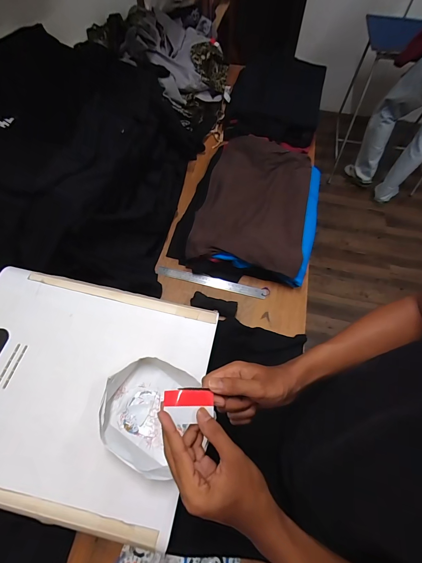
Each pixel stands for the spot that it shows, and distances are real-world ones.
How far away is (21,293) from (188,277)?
1.346ft

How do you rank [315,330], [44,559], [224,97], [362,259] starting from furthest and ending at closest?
1. [362,259]
2. [315,330]
3. [224,97]
4. [44,559]

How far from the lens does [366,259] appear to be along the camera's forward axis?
180.6 cm

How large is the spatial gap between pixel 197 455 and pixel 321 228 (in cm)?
177.7

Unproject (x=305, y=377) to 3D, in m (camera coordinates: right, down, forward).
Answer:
(0.132, 0.134, 0.390)

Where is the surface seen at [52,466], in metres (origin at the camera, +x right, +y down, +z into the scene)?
(-0.267, 0.310, 0.467)

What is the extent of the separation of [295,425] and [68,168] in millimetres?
677

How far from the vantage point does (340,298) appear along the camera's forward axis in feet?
5.45

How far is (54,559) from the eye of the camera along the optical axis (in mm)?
534

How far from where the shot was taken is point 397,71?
1663mm

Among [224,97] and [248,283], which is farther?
[224,97]

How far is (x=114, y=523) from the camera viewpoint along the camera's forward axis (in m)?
0.43

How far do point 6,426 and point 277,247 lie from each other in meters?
0.71

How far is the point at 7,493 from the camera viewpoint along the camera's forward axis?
1.466 ft

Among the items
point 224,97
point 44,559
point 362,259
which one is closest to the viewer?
point 44,559

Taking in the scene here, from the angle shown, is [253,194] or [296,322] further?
[253,194]

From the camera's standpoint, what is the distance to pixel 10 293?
60.3 cm

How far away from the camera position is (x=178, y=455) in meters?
0.30

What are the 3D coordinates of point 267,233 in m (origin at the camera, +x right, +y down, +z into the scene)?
(0.167, -0.139, 0.815)

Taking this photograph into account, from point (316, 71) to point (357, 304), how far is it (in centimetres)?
120.7

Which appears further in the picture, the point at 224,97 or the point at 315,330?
the point at 315,330

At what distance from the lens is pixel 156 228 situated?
2.653ft

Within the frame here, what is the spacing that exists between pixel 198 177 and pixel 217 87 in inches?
16.76
